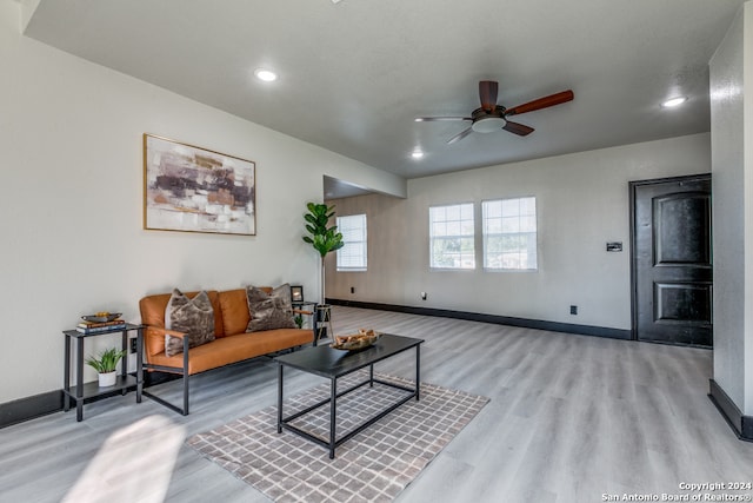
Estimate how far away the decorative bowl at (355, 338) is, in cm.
264.3
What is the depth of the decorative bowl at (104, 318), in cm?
267.8
